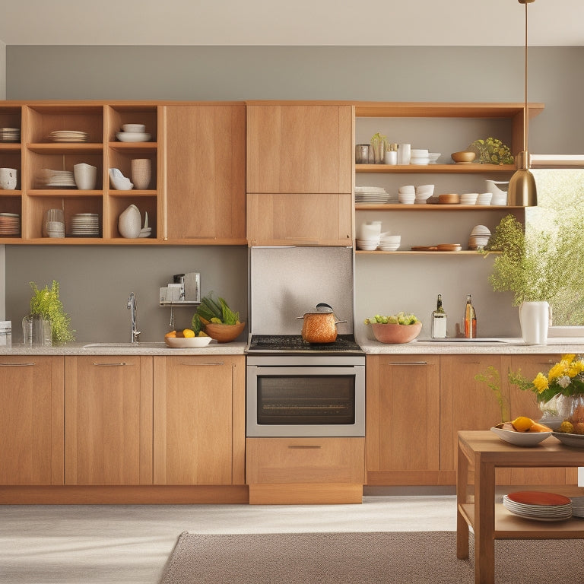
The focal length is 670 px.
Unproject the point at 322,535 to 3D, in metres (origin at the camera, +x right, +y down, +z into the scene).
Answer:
(0.15, 1.22, 3.33)

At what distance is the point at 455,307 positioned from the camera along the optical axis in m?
4.52

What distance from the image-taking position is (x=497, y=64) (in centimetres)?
448

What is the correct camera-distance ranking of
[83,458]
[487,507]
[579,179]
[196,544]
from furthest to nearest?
1. [579,179]
2. [83,458]
3. [196,544]
4. [487,507]

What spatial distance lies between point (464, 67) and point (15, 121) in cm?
301

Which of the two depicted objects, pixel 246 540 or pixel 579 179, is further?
pixel 579 179

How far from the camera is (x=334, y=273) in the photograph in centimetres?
446

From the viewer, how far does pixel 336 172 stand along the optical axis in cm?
413

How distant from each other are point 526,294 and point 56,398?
2.92 meters

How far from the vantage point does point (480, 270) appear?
178 inches

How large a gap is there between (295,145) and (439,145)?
1.04 m

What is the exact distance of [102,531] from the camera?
11.2 ft

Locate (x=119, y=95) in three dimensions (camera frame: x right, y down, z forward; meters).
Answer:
(-1.15, -1.31, 4.46)

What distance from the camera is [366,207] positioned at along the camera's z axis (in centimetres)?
434

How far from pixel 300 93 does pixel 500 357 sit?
2142 millimetres

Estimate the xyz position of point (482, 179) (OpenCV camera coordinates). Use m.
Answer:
(1.28, -0.76, 4.50)

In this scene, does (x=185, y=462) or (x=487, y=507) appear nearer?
(x=487, y=507)

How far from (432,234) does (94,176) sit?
7.39 ft

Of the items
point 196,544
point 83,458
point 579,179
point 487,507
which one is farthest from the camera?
point 579,179

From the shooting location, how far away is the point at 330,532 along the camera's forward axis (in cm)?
339

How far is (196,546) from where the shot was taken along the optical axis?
3.17 m

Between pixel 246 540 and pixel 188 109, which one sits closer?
pixel 246 540

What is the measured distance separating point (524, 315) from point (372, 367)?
3.30 ft
